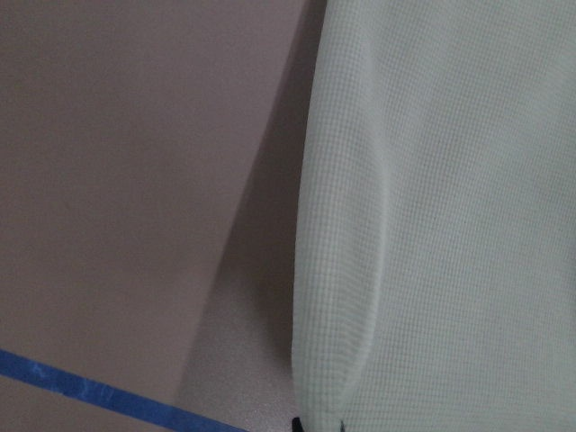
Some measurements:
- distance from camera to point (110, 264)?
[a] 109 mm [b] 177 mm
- b
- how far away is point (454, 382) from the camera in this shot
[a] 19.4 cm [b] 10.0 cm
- a
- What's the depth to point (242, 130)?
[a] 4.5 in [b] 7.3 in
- b
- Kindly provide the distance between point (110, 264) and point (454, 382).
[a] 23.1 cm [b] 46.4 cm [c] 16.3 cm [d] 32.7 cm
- c
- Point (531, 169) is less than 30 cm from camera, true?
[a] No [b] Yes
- b
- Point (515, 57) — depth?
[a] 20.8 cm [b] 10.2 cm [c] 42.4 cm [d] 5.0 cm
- a
